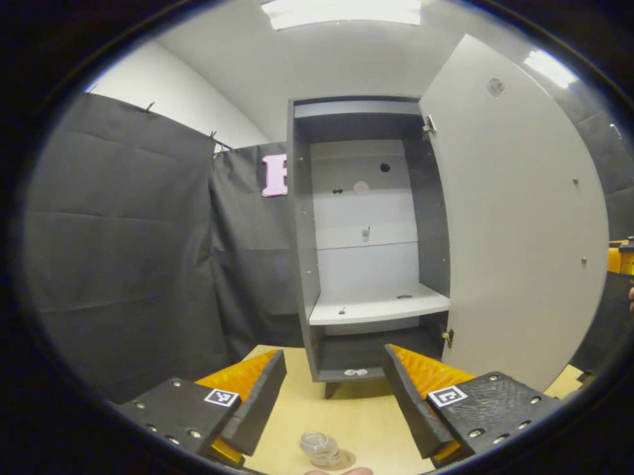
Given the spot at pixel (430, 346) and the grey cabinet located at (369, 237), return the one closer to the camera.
The spot at pixel (430, 346)
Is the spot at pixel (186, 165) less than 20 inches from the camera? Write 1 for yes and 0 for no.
0
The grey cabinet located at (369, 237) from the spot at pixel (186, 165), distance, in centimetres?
117.1 centimetres
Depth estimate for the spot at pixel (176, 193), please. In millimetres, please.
991 millimetres
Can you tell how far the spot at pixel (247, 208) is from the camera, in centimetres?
119.1 centimetres
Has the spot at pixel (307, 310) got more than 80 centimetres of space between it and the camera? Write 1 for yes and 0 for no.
0
